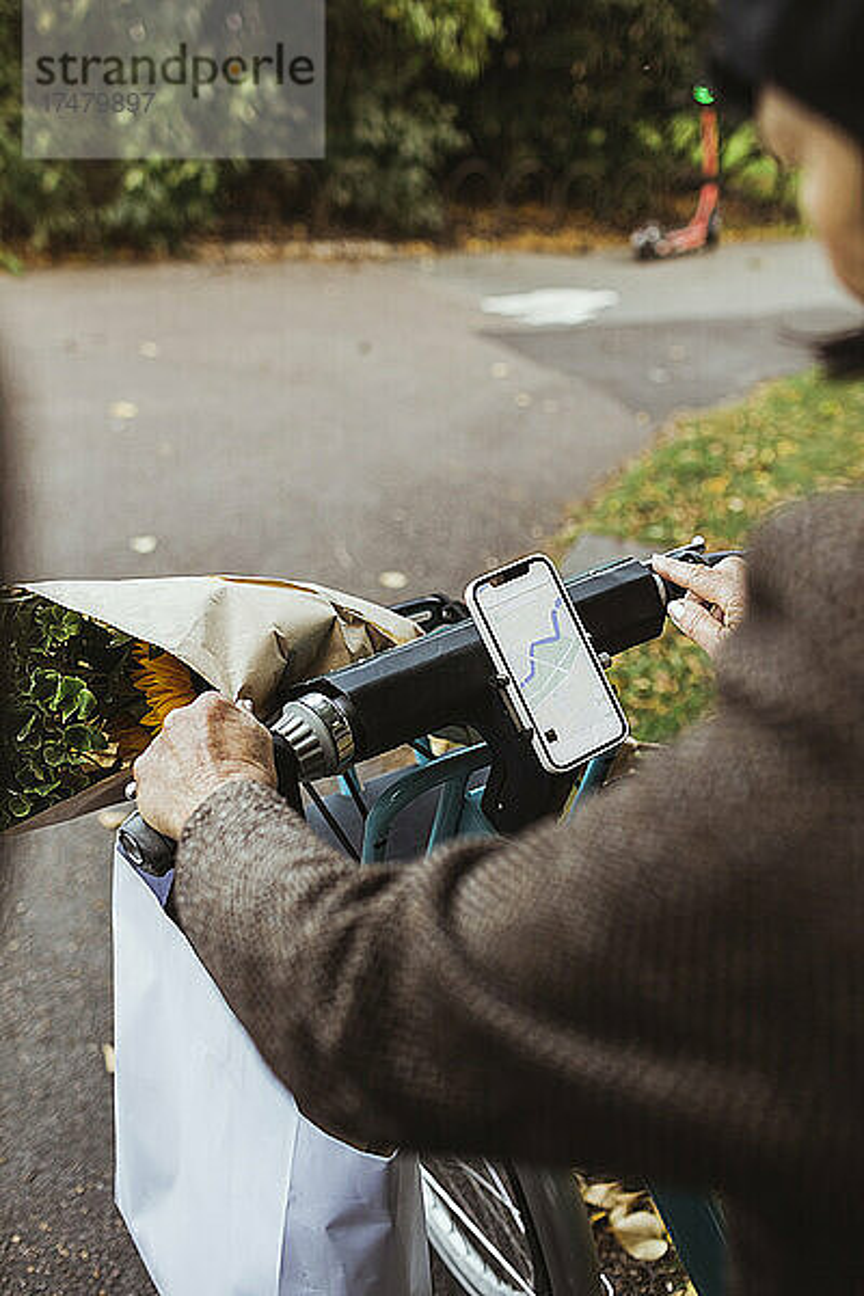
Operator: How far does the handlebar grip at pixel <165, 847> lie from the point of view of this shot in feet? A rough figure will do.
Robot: 4 feet.
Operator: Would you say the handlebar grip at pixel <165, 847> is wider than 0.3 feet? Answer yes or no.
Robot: No.
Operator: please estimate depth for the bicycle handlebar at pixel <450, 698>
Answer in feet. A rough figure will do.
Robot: 4 feet.
